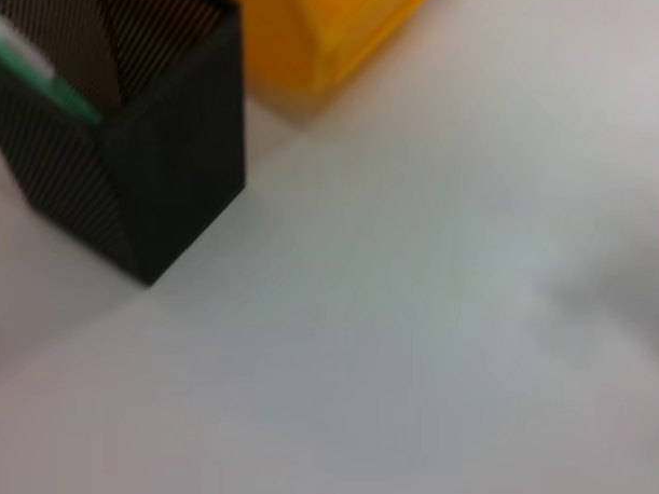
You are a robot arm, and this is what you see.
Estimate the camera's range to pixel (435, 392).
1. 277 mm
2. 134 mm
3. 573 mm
1.
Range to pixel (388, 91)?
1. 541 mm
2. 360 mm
2.
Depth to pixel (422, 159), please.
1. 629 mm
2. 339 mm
2.
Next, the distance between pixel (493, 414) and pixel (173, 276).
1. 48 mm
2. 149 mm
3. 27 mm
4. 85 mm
2.
